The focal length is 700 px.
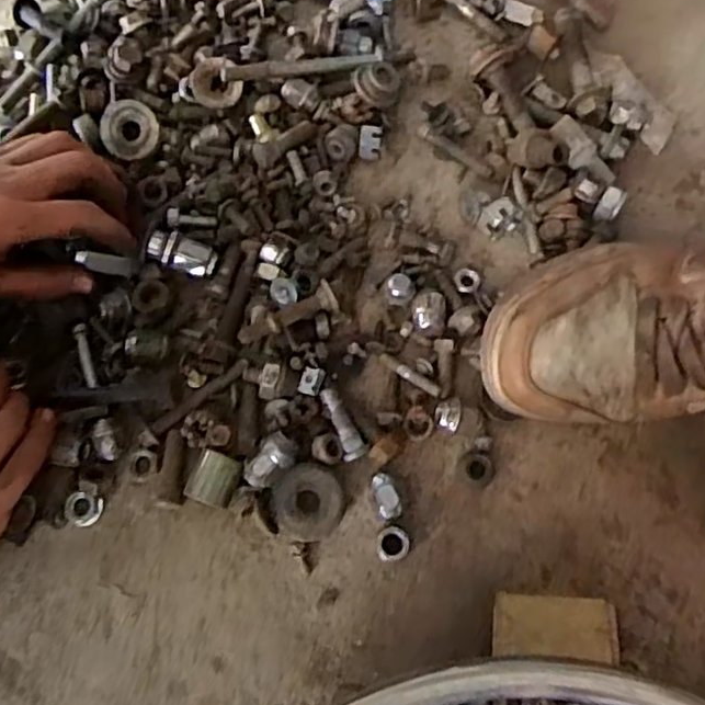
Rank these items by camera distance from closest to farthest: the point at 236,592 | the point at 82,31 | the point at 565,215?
the point at 236,592
the point at 565,215
the point at 82,31

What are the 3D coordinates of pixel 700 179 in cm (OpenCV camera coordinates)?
(23.8, -11.8, 48.3)

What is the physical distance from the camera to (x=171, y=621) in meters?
0.40

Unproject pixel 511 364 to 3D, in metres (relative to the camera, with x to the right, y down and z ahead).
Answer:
(0.090, 0.007, 0.396)

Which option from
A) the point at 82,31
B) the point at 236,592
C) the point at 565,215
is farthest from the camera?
the point at 82,31

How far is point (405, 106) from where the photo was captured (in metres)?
0.49

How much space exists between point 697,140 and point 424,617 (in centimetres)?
37.0

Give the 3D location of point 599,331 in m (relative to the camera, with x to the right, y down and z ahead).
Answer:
(0.139, -0.012, 0.397)

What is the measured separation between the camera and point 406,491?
0.43m

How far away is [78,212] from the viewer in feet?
1.33

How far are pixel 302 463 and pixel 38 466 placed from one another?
0.15 meters

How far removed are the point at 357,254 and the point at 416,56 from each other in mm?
157

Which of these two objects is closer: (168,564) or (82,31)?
(168,564)

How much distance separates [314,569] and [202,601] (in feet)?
0.22

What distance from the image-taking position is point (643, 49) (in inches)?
20.13

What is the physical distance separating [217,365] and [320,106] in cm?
19.3

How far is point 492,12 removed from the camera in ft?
1.67

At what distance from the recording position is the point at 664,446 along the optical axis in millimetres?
443

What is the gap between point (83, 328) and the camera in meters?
0.44

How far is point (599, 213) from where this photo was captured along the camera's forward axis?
458 mm

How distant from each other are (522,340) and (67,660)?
1.021ft

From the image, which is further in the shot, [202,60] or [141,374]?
[202,60]

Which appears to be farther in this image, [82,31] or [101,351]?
[82,31]
